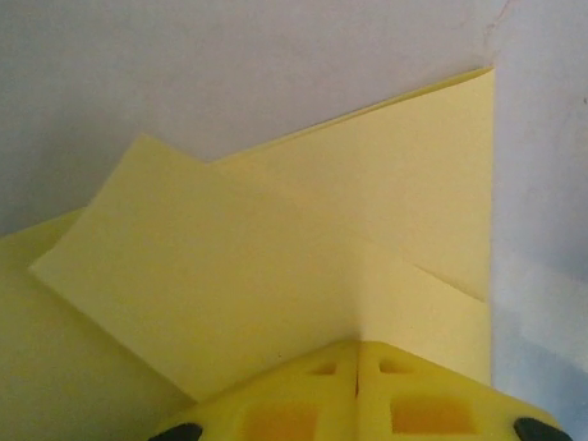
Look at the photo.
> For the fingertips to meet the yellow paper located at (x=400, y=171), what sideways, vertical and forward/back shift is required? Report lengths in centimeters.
right 0.7, then up 3.5, then forward 1.1
